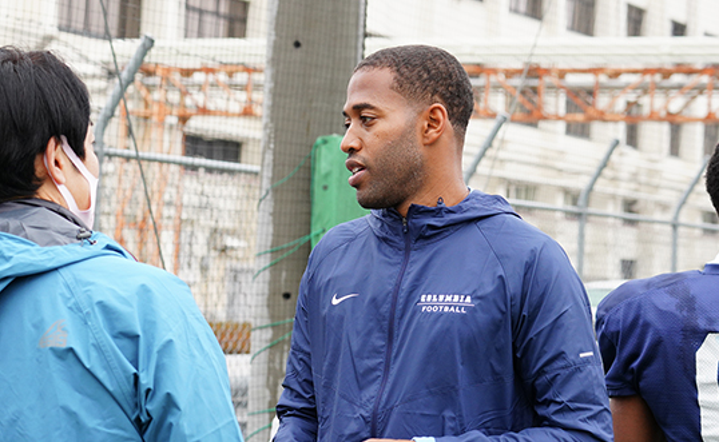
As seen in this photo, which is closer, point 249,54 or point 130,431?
point 130,431

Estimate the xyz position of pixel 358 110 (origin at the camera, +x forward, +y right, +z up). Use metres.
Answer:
(2.39, 0.00, 0.26)

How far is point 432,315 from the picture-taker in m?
2.18

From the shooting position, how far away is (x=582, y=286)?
228cm

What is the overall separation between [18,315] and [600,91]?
23866 millimetres

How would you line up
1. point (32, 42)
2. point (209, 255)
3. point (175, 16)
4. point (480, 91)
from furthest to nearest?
1. point (480, 91)
2. point (175, 16)
3. point (32, 42)
4. point (209, 255)

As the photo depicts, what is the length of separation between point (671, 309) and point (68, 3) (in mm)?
15863

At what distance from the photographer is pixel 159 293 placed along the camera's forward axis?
159cm

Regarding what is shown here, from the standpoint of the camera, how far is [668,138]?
1205 inches

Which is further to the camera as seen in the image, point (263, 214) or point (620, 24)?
point (620, 24)

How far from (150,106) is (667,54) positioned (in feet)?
39.4

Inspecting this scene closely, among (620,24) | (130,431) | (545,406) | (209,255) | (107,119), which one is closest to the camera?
(130,431)

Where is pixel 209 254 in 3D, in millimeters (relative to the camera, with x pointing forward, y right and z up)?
(6738, -1009, -224)

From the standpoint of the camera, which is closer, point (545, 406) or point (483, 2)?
point (545, 406)

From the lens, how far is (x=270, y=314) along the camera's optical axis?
3811 millimetres

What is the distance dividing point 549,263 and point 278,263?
70.8 inches

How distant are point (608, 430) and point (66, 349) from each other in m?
1.18

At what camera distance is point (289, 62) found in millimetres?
3759

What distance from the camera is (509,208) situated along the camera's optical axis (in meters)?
2.36

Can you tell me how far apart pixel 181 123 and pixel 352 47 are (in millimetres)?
9123

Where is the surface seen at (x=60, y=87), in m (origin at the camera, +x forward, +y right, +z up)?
(1.70, -0.51, 0.23)

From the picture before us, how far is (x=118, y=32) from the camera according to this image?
16.5 meters

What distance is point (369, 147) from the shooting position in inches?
92.9
